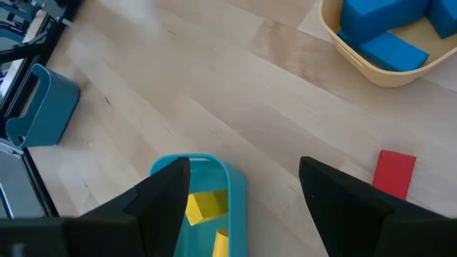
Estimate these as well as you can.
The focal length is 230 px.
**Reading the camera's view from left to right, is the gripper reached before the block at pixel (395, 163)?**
yes

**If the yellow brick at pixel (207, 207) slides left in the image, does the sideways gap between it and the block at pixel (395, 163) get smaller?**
no

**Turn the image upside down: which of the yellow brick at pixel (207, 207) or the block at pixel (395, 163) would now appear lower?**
the block

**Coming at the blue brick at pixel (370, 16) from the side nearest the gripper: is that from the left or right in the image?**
left

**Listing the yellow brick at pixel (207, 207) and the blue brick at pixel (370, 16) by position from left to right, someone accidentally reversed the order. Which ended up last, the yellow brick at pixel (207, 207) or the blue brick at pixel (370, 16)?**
the yellow brick

